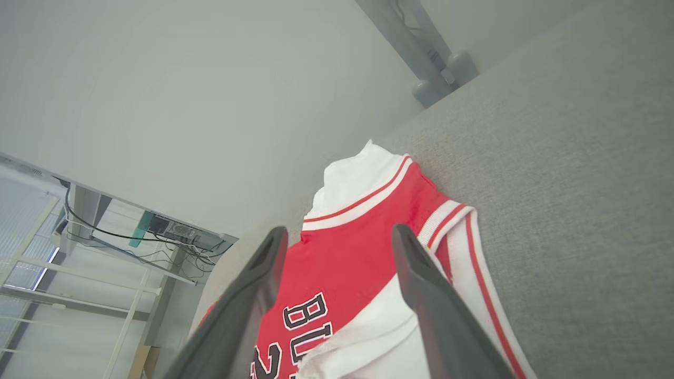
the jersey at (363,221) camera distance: 232mm.
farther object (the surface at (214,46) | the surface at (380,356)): The surface at (214,46).
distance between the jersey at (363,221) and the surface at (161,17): 496mm.
